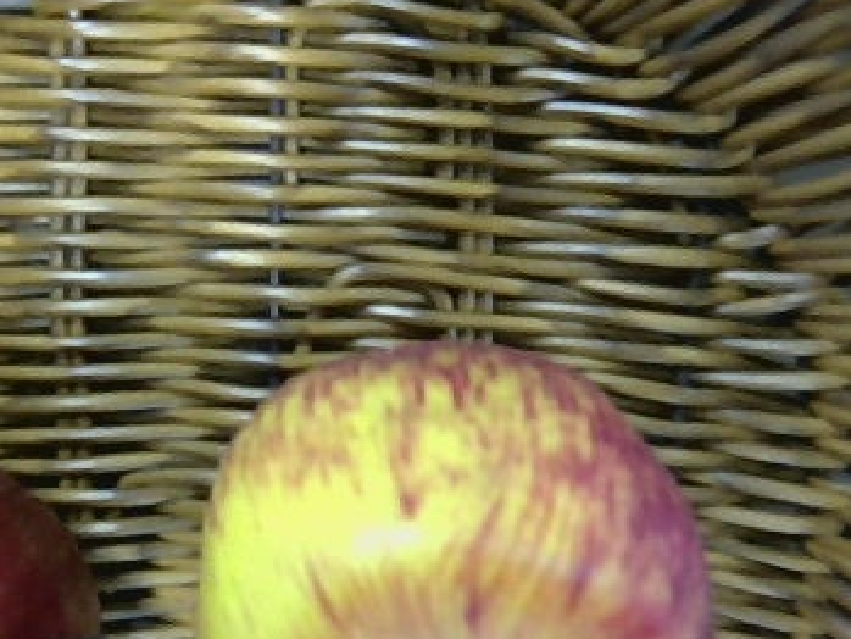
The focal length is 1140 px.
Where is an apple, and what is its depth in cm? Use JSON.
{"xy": [454, 606], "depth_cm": 13.4}
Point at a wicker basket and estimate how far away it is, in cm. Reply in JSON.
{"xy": [42, 81], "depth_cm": 18.9}
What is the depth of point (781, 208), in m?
0.18
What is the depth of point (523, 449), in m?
0.14
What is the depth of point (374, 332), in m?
0.20
